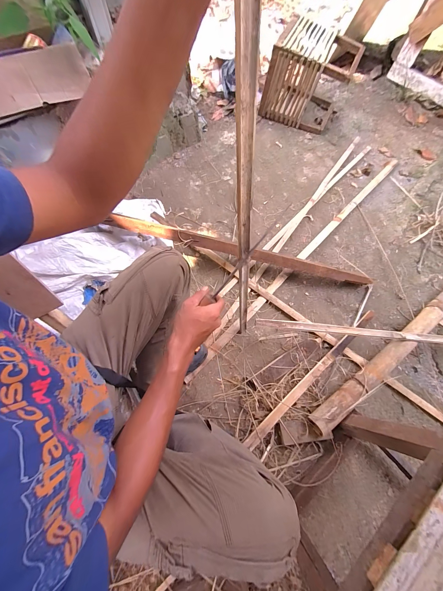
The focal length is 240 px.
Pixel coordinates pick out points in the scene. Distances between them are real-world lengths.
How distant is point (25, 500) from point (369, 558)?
48.0cm

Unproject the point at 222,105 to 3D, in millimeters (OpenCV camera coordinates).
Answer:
(7, -1060, 1324)

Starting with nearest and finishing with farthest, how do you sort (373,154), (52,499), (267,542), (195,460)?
1. (52,499)
2. (267,542)
3. (195,460)
4. (373,154)

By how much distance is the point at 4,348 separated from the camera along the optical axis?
0.726ft

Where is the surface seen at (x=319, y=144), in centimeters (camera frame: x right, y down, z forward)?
(51.8, -79.9, 125.7)

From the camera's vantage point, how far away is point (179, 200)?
1.089 m

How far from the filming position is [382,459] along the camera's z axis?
0.756 m

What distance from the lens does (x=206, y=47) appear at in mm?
1350

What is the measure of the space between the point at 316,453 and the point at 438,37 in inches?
111.45

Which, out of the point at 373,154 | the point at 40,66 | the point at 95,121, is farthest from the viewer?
the point at 373,154

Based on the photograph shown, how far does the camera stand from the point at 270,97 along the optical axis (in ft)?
4.132

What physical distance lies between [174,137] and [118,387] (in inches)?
44.85

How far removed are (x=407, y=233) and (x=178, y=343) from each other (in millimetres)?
1166

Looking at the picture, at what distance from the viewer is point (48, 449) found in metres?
0.207

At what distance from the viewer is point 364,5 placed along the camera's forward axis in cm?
127.0

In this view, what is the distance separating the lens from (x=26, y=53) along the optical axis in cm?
66.0

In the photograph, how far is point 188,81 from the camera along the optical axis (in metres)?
1.012

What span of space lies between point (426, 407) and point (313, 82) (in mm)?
1457

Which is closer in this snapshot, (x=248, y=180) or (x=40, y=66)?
(x=248, y=180)

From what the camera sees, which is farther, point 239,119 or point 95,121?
point 239,119

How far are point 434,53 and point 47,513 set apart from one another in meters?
2.749

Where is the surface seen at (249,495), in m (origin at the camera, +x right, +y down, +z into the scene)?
(0.044, 0.307, 0.364)

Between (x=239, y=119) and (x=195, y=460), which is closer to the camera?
(x=239, y=119)
